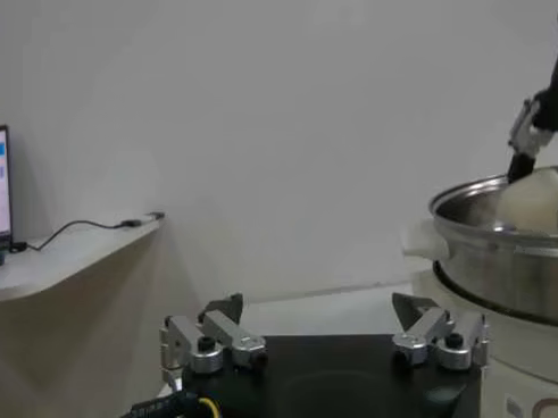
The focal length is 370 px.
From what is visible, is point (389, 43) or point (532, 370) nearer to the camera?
point (532, 370)

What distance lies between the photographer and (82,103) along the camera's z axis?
74.3cm

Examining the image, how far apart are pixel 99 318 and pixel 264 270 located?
1.297 ft

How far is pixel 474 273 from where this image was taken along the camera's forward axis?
318 millimetres

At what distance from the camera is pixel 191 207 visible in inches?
29.89

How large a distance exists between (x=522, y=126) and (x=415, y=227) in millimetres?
153

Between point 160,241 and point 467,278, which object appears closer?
point 467,278

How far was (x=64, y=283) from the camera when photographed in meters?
0.836

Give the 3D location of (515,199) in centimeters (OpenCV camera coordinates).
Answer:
(23.3, -1.0, 35.4)

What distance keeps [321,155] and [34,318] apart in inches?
29.29

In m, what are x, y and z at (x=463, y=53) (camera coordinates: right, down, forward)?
(0.317, -0.267, 0.624)

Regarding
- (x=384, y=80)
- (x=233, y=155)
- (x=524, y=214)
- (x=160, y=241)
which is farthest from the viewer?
(x=160, y=241)

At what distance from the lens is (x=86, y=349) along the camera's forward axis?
2.855 feet

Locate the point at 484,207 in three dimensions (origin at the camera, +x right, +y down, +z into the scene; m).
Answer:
(0.270, -0.002, 0.473)

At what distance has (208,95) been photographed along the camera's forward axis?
705 mm

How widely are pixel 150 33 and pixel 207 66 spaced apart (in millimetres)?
120

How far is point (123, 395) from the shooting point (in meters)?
0.887

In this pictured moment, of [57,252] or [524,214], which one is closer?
[524,214]

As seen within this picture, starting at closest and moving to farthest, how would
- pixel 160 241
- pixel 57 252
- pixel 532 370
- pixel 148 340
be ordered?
1. pixel 532 370
2. pixel 57 252
3. pixel 160 241
4. pixel 148 340

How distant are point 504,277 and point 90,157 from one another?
0.750 meters

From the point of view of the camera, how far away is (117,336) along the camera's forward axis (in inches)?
33.54

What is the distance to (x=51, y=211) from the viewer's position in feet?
2.635

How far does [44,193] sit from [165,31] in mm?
417
